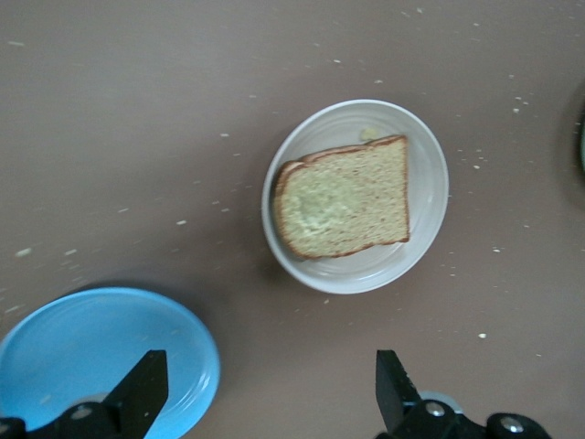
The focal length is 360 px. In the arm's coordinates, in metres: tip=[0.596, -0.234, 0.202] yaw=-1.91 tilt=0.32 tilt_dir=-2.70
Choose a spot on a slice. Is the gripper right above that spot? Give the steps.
Slice: at (340, 205)
Where the gripper would land: (238, 224)
Offset right in the image ≈ 0.100 m
Offset up in the image ≈ 0.016 m
Image right, in the arm's axes = (cos(yaw), sin(yaw)) = (cos(-1.91), sin(-1.91)) = (-0.333, -0.943)
Image up, in the arm's axes = (-sin(yaw), cos(yaw)) = (0.943, -0.333)
Move = offset right × image right + offset up × image up = 0.100 × (-0.333, -0.943) + 0.016 × (0.943, -0.333) = (-0.018, -0.100) m
Target = tip + move = (0.596, -0.234) + (-0.018, -0.100) = (0.578, -0.334) m
Distance to move = √((-0.018)² + (-0.100)²) = 0.102 m
Lined up (within 0.02 m)? 0.102 ≥ 0.02, so no
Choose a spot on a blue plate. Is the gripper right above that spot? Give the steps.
Blue plate: at (68, 354)
Where the gripper would land: (238, 224)
Offset right in the image ≈ -0.174 m
Offset up in the image ≈ -0.112 m
Image right, in the arm's axes = (cos(yaw), sin(yaw)) = (cos(-1.91), sin(-1.91)) = (-0.333, -0.943)
Image up, in the arm's axes = (-sin(yaw), cos(yaw)) = (0.943, -0.333)
Move = offset right × image right + offset up × image up = -0.174 × (-0.333, -0.943) + (-0.112) × (0.943, -0.333) = (-0.048, 0.201) m
Target = tip + move = (0.596, -0.234) + (-0.048, 0.201) = (0.548, -0.033) m
Distance to move = √((-0.048)² + 0.201²) = 0.207 m
Lined up (within 0.02 m)? 0.207 ≥ 0.02, so no
